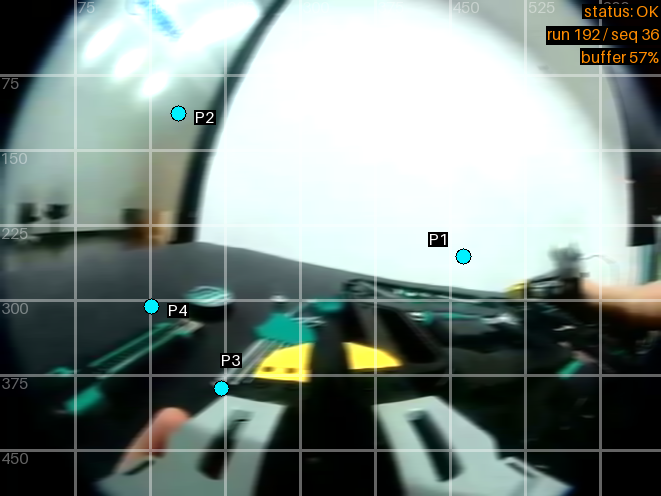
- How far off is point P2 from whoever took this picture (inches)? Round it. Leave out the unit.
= 16
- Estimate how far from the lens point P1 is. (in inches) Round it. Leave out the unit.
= 25
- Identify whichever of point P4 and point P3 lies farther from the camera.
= point P4
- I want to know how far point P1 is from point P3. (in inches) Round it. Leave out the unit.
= 29
